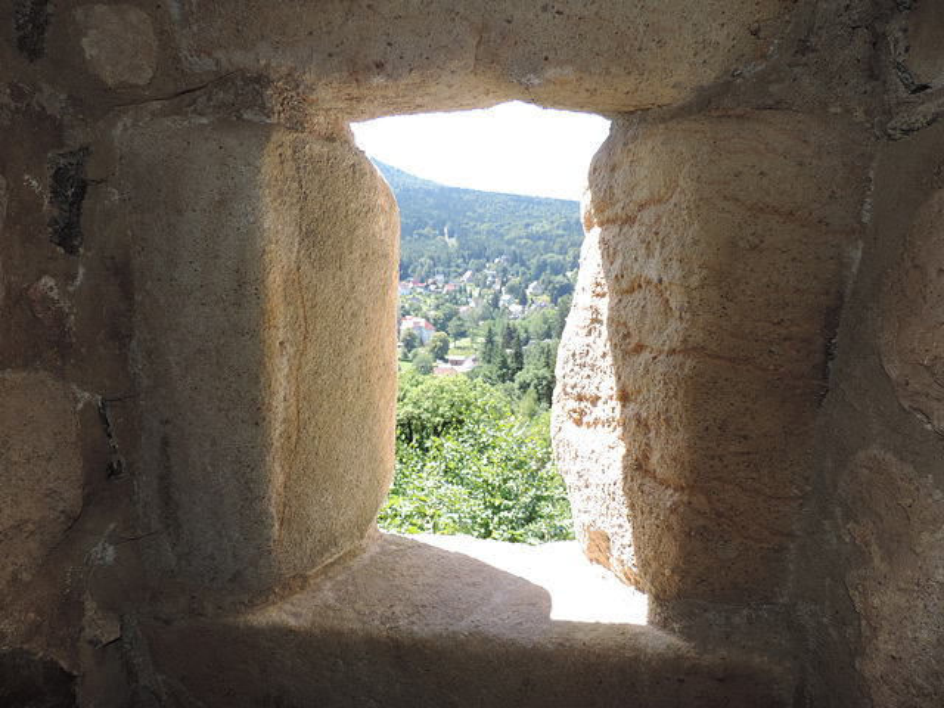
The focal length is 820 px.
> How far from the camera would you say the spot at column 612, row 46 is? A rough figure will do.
I'd say 90 cm.
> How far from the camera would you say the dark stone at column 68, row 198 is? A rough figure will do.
I'd say 95 cm.
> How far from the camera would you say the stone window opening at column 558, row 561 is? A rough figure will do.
I'd say 118 cm.
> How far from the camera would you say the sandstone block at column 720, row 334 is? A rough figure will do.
I'd say 93 cm.
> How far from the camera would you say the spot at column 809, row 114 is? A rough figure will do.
I'd say 92 cm.
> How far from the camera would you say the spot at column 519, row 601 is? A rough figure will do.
I'd say 107 cm.
